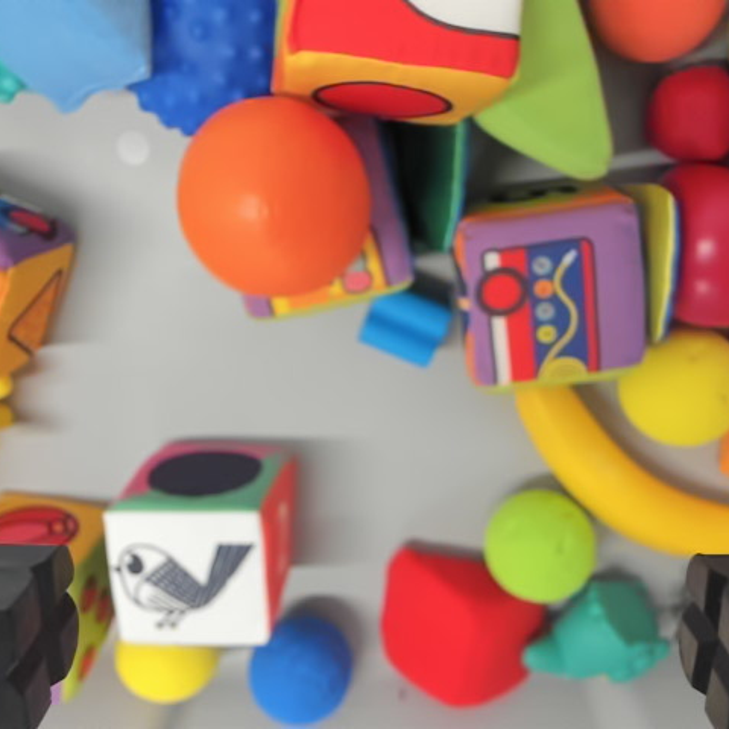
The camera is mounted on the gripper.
The teal toy is approximately 6.9 cm in width.
Edge to edge, the green ball at [541, 544] spans 6.1 cm.
Measured from the camera, the banana is 41.7 cm away.
Of the bin and the large orange ball at [277, 195], the camera is closer to the large orange ball.
From the lens, the blue ball at [299, 665] is about 44.2 cm away.
